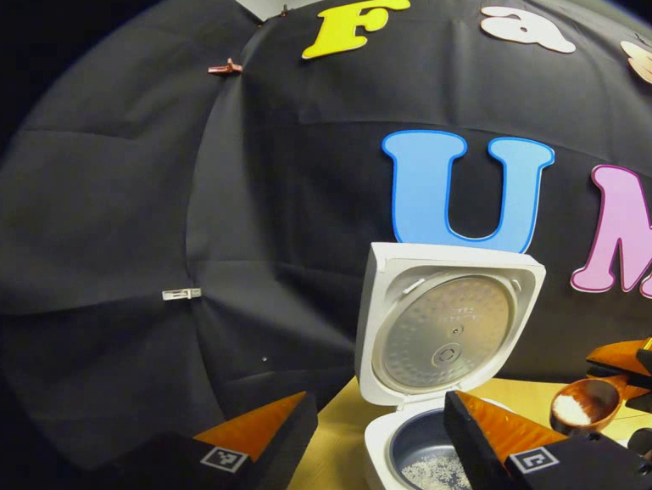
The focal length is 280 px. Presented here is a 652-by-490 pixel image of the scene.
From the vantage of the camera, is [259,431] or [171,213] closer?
[259,431]

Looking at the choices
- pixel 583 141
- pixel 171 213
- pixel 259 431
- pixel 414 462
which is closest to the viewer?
pixel 259 431

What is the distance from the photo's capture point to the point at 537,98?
355 mm

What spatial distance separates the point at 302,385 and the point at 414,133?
33.52 inches

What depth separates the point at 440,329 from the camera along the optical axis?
28.9cm

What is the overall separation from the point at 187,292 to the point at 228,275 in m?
0.127

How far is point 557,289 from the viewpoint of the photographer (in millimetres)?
420

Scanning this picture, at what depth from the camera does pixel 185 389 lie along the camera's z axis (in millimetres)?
591

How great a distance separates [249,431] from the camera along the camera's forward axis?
0.301 feet

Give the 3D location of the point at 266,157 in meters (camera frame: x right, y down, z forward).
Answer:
(-0.167, -0.266, 0.692)

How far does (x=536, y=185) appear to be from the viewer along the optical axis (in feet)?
1.313

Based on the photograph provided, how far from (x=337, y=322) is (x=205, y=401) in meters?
0.499

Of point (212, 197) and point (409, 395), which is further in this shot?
point (212, 197)

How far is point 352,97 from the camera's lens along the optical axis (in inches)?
21.59

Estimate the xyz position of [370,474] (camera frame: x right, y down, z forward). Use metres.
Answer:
(0.038, 0.334, 0.230)

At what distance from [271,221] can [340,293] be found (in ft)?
0.927

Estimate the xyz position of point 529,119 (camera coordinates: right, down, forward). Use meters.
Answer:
(0.379, -0.306, 0.377)

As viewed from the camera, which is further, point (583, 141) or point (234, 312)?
point (234, 312)

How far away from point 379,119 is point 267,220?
1.318 ft

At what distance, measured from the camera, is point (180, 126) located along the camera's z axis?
60.2cm

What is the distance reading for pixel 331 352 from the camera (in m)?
0.752

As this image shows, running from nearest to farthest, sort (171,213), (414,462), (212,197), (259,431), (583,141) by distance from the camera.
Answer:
(259,431), (414,462), (583,141), (171,213), (212,197)

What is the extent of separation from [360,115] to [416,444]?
2.390ft
